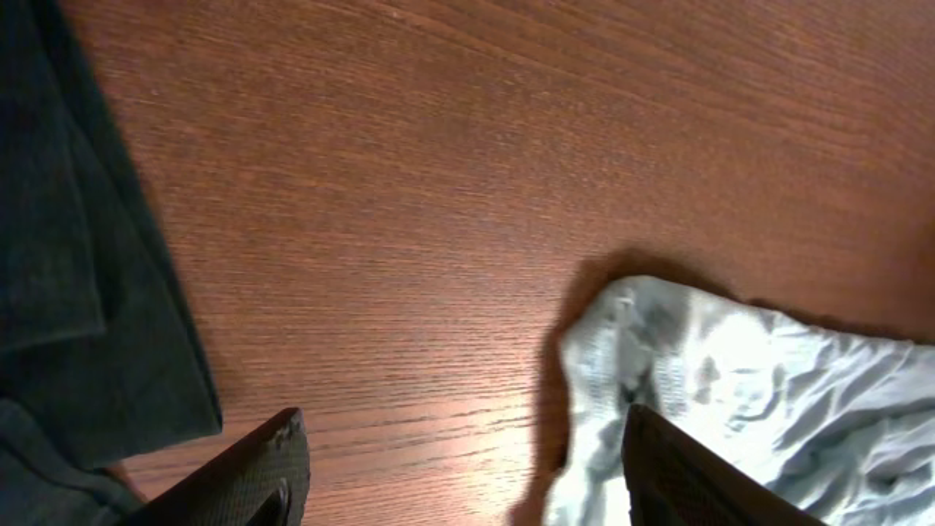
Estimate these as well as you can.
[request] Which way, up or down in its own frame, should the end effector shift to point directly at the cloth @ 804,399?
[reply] Down
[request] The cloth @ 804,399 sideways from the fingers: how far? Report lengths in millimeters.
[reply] Right: 210 millimetres
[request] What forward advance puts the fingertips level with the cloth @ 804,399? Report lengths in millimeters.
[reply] Around 157 millimetres
